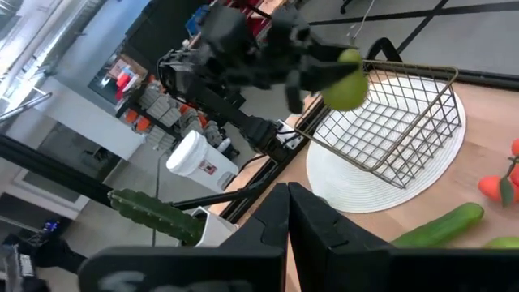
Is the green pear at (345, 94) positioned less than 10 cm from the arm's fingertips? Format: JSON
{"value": false}
